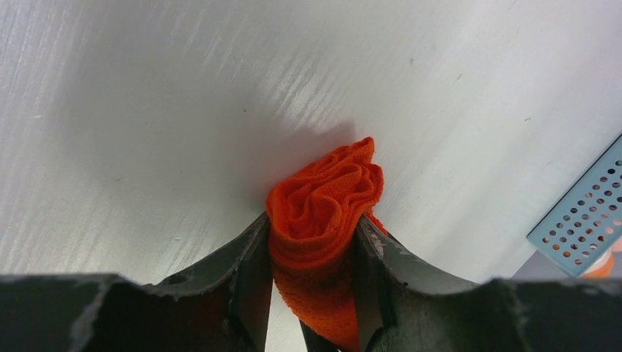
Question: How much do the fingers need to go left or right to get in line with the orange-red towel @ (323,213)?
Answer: Right 5 millimetres.

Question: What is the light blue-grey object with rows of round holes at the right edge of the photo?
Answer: It looks like part of a plastic basket or bin with perforated sides.

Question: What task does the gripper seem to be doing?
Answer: Picking up or handling a cloth

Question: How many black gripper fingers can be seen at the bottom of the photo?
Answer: Two

